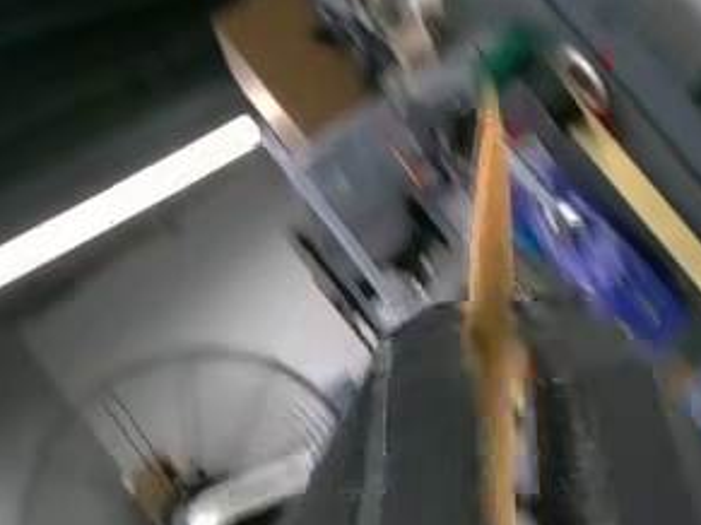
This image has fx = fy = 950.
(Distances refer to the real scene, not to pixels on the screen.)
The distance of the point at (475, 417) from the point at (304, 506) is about 1.4 centimetres.
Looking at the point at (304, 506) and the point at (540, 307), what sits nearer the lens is the point at (304, 506).
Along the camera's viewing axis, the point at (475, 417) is 7.1 centimetres out.
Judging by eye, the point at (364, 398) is 7.6 centimetres from the camera.
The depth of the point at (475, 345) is 8.2 centimetres.
